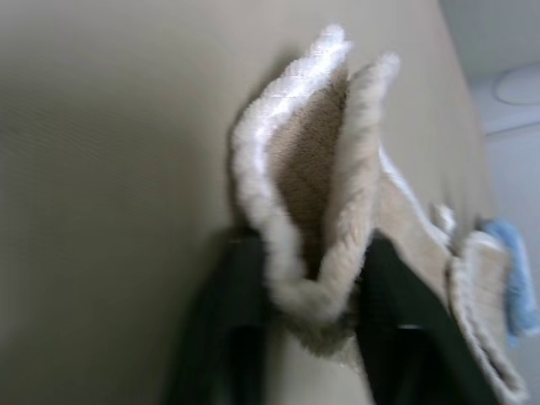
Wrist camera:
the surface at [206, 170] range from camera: 8.7cm
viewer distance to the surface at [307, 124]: 10.1cm
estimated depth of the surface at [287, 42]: 12.7cm
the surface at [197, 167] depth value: 8.5cm
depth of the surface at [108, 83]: 7.2cm
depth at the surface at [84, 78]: 6.8cm
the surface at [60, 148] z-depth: 6.3cm
